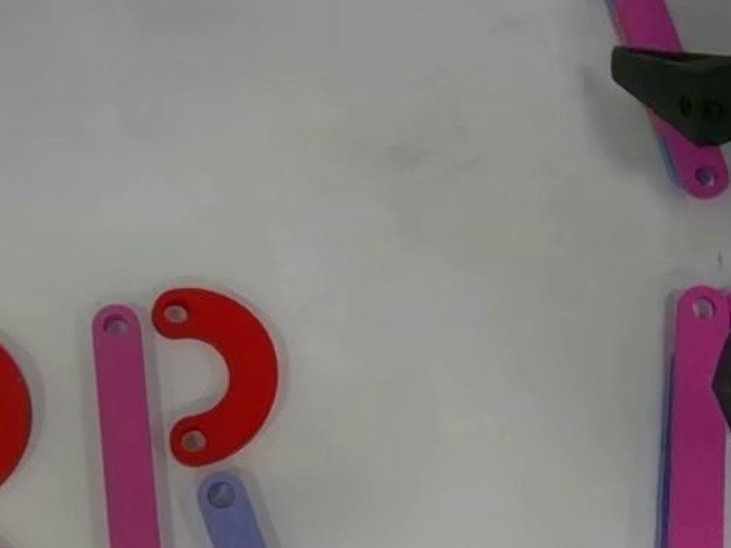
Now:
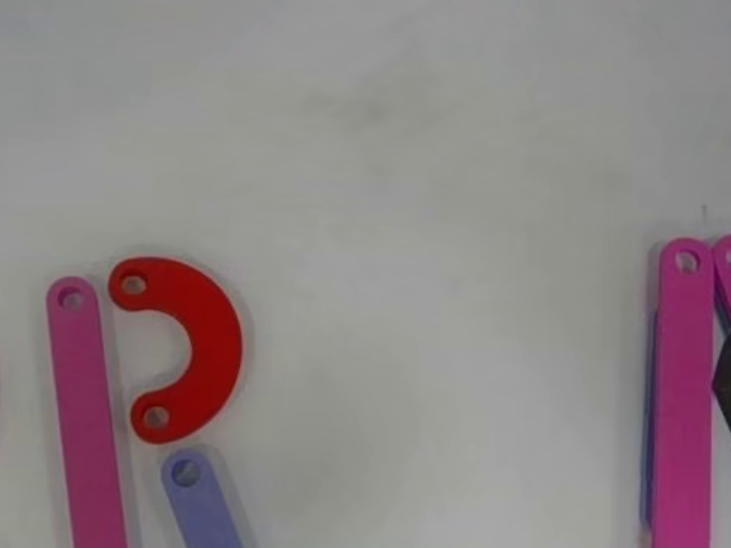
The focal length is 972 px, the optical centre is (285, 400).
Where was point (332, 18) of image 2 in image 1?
[370, 69]
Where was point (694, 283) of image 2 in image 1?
[709, 329]
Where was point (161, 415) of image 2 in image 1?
[198, 439]
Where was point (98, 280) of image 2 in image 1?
[142, 308]
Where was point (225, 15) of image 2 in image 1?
[269, 63]
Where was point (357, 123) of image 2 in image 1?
[392, 169]
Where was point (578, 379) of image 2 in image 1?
[598, 418]
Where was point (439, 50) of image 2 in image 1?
[470, 102]
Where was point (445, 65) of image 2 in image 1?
[475, 116]
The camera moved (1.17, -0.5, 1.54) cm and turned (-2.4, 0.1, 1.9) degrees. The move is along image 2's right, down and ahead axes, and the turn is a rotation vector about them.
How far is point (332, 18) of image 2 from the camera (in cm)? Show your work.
Match in image 1: (370, 69)
Lens distortion: small
Corrected for the turn = (370, 69) rotated by (2.4, -0.1, -1.9) degrees = (358, 20)
Disparity in x = 358 - 332 = 26 px
Pixels from centre = 358 - 285 = 73 px
Depth = (focal length * move right - pixels from centre * move ahead) / disparity = (972 * 1.17 - 73 * 1.54) / 26 = (1137.24 - 112.42) / 26 = 1024.82 / 26 = 39.4 cm
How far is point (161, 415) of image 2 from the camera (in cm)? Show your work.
Match in image 1: (198, 439)
Lens distortion: small
Corrected for the turn = (198, 439) rotated by (2.4, -0.1, -1.9) degrees = (197, 401)
Disparity in x = 197 - 161 = 36 px
Pixels from centre = 197 - 285 = -88 px
Depth = (focal length * move right - pixels from centre * move ahead) / disparity = (972 * 1.17 - (-88) * 1.54) / 36 = (1137.24 - (-135.52)) / 36 = 1272.76 / 36 = 35.4 cm
